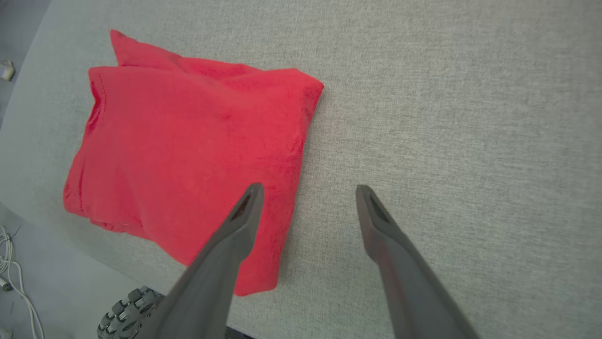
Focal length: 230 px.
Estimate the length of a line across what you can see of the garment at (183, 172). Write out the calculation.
Actual size ≈ 16.2 cm
Edges: (165, 251), (210, 60)
Apparent size = √((210 - 165)² + (251 - 60)²) = 196 px
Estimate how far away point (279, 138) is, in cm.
15.3
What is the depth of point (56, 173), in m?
0.289
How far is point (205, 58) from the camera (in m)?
0.219
